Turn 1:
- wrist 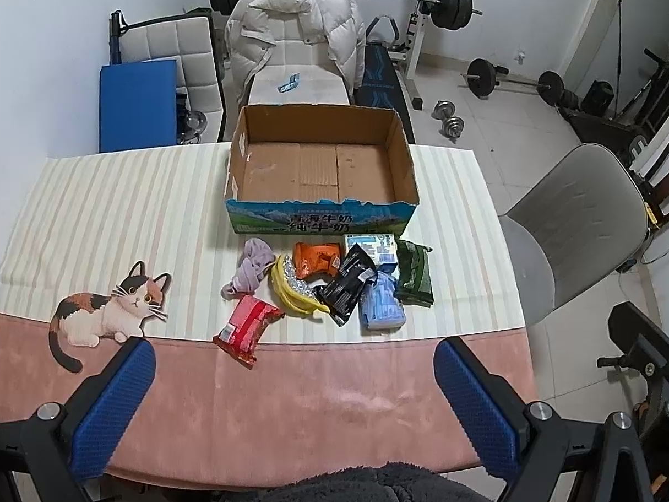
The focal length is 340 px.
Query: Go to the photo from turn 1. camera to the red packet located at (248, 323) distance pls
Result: about 53.1 centimeters
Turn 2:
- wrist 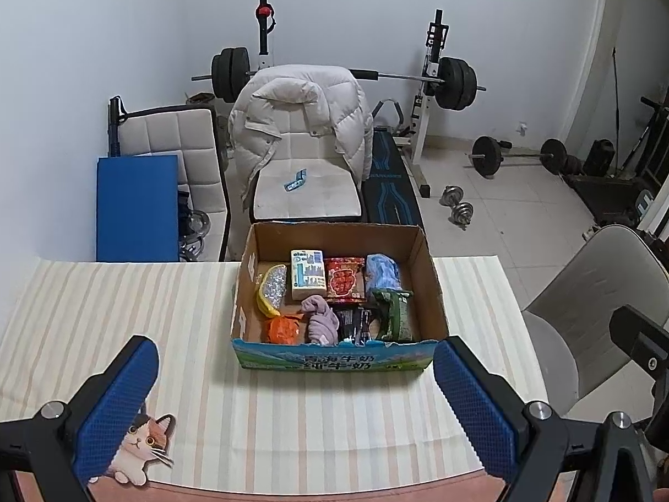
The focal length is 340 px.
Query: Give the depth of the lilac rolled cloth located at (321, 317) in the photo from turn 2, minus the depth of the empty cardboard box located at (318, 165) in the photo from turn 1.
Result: -15.1 centimeters
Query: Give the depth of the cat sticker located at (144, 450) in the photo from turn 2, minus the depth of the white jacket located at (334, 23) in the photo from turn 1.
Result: -76.5 centimeters
